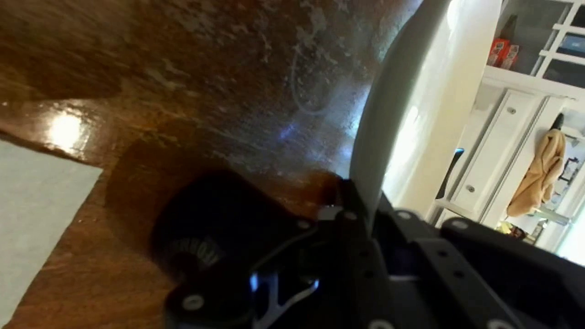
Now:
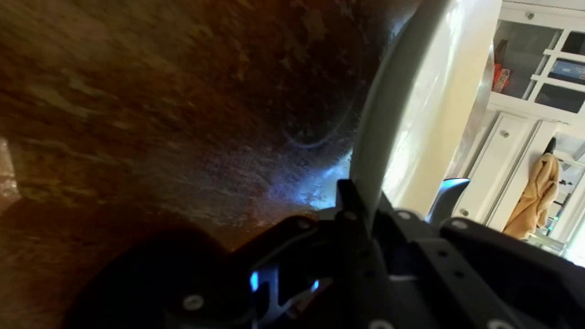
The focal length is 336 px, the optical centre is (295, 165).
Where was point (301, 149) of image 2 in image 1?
[310, 115]
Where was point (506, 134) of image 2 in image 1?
[513, 111]
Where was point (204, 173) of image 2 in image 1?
[241, 130]
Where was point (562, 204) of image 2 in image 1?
[569, 180]
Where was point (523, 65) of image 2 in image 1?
[532, 40]
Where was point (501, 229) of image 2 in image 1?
[505, 207]
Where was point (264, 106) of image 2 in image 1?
[282, 81]
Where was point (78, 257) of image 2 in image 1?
[164, 182]
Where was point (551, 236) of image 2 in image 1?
[557, 211]
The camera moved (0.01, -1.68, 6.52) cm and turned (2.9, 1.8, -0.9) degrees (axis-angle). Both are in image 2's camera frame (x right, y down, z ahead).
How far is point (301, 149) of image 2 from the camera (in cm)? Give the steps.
In image 1: (310, 115)
Lens distortion: small
With the camera's turn undone = (310, 115) rotated by (-2.9, -1.8, 0.9) degrees = (300, 132)
Shift in y = 132 - 149 = -17 px
Pixels from centre = 132 - 165 = -33 px
Depth = (focal length × move down - pixels from centre × move ahead) / shift = (336 × (-1.68) - (-33) × 6.52) / (-17) = (-564.48 - (-215.16)) / (-17) = -349.32 / (-17) = 20.5 cm
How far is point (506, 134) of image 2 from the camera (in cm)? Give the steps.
In image 1: (513, 111)
Lens distortion: small
With the camera's turn undone = (513, 111) rotated by (-2.9, -1.8, 0.9) degrees = (498, 132)
Shift in x = 498 - 506 = -8 px, too small to triangulate
Depth ≈ 159.9 cm
